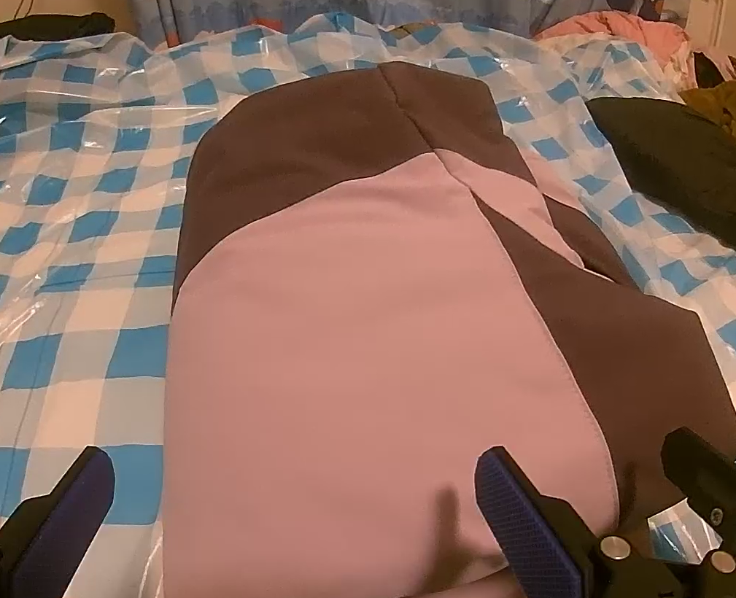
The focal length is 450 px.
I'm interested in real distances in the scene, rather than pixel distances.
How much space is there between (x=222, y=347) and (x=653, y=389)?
190 mm

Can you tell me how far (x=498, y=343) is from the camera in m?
0.17

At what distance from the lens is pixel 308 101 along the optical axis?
28.8 centimetres

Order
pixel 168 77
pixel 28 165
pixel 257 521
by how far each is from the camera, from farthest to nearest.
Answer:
pixel 168 77, pixel 28 165, pixel 257 521

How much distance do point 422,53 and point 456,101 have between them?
600mm

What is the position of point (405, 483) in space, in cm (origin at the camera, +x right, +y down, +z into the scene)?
(1.4, 6.1, 14.1)

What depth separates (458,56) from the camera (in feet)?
2.53

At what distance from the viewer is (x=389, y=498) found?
5.46 inches

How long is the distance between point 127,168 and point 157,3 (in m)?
0.57

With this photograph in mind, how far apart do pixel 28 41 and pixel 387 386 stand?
2.923 feet

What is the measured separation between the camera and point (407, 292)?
0.19 metres

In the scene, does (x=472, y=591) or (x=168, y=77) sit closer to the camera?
(x=472, y=591)

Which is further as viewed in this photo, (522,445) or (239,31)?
(239,31)

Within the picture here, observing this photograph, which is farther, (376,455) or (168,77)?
(168,77)

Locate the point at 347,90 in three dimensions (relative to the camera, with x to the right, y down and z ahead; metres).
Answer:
(-0.009, -0.138, 0.277)

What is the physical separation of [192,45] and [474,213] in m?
0.75

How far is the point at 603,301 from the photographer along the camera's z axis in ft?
0.62

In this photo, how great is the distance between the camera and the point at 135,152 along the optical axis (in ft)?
2.00

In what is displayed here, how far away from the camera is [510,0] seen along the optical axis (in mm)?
900

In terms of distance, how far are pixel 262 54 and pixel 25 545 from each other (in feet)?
2.72

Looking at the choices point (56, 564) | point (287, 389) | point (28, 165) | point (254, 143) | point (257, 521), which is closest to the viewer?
point (56, 564)

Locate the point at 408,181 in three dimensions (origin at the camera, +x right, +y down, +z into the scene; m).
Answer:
(0.023, -0.064, 0.239)

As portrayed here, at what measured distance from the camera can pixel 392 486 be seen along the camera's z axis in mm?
141
